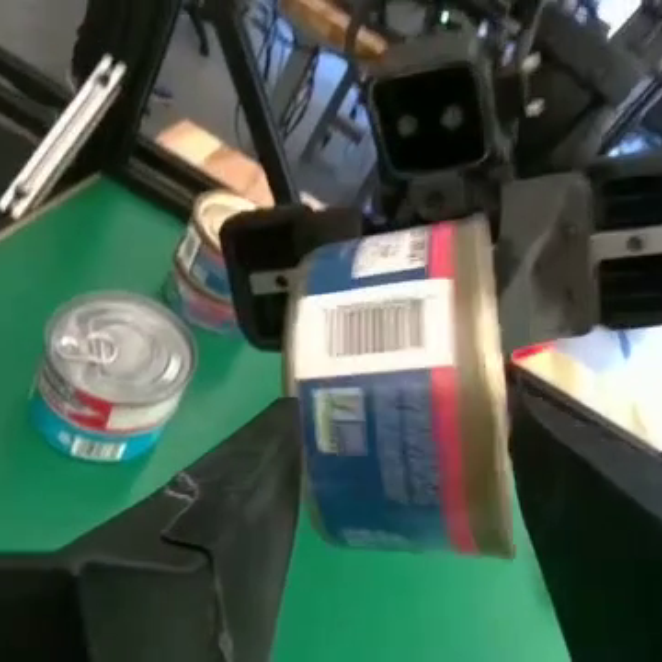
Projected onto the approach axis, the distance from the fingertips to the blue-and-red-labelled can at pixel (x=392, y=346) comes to 1.5 centimetres.
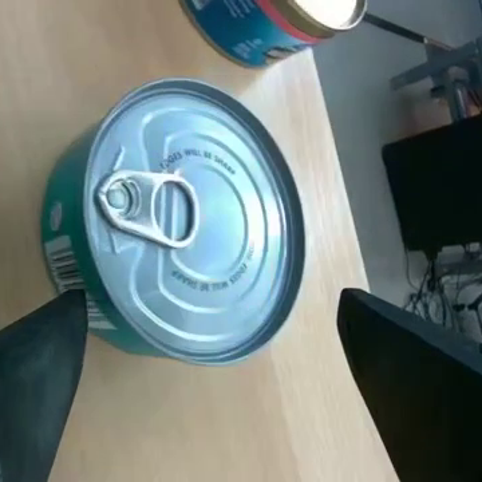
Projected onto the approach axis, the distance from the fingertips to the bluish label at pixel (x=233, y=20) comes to 9.7 centimetres.
